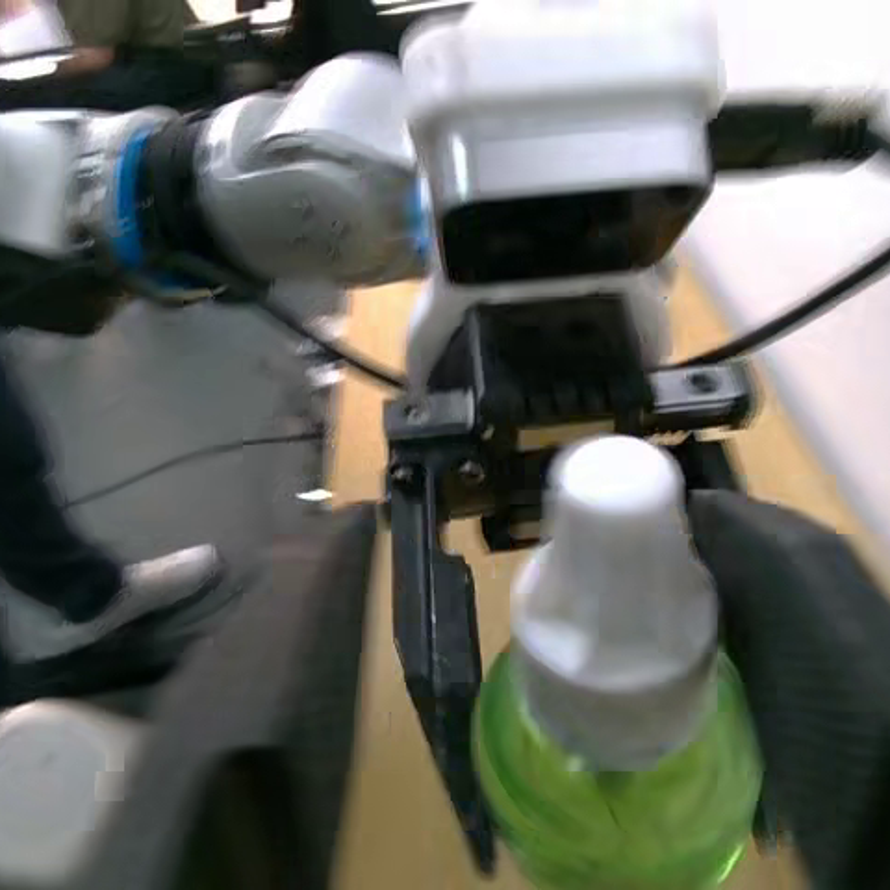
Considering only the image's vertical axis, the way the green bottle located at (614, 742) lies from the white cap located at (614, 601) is down.
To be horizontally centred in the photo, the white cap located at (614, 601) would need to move left.
